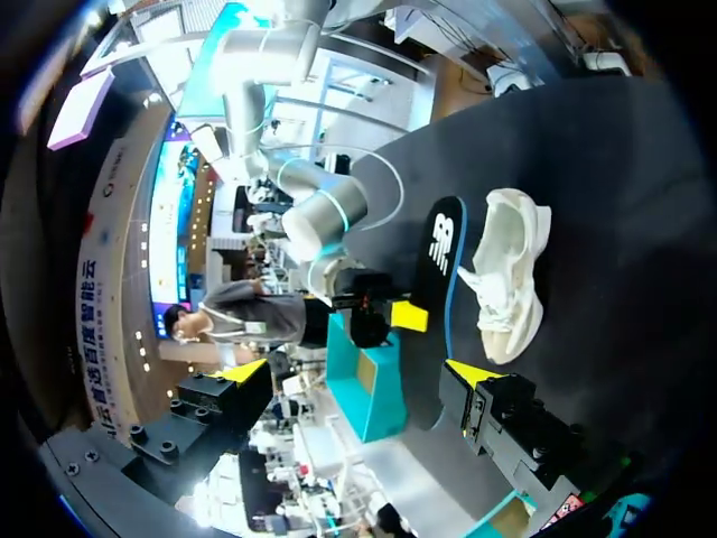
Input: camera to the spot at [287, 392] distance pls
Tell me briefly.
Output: Somewhere near 3.25 meters.
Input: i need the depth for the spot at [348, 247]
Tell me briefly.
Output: Close to 1.07 meters.
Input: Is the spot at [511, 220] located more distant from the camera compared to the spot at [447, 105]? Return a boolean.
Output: False
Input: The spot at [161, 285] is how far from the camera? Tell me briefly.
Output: It's roughly 5.09 meters from the lens.
